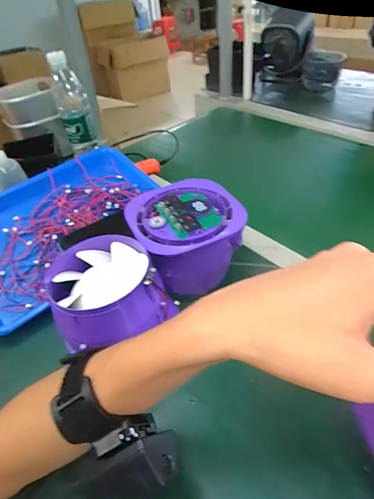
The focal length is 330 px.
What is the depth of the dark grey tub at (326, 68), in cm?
97.4
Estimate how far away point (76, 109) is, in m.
0.634
